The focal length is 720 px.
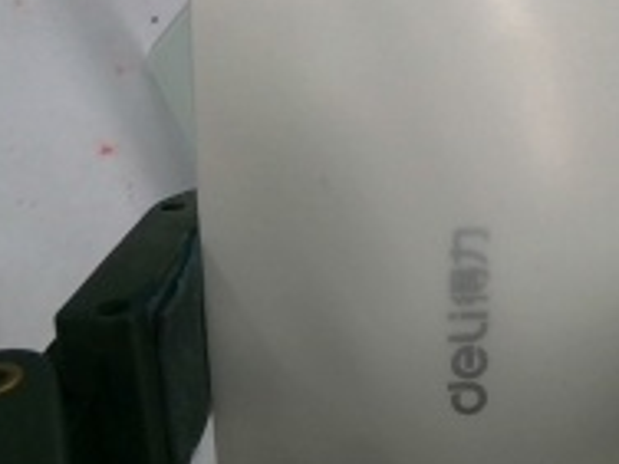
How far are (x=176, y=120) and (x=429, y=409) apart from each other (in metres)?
0.18

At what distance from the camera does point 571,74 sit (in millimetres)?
78

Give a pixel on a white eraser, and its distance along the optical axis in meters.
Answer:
(462,202), 0.081 meters

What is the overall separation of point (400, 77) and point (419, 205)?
0.01m

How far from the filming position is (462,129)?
79 millimetres

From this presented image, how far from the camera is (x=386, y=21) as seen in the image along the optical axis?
3.10 inches

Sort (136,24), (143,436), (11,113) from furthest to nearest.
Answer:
(136,24) → (11,113) → (143,436)

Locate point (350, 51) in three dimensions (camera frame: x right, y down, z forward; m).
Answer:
(0.005, -0.020, 0.080)

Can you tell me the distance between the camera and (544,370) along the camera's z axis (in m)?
0.08

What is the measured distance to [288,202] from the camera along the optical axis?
8.3cm

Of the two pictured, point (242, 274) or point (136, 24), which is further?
point (136, 24)

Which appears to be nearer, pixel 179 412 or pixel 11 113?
pixel 179 412

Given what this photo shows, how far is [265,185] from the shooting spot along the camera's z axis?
83 mm

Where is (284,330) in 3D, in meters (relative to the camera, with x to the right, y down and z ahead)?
(-0.003, 0.012, 0.086)

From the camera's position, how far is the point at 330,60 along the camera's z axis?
8.0 centimetres

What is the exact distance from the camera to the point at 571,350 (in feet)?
0.27

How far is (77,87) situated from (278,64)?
0.563 feet

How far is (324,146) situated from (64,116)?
0.17 m
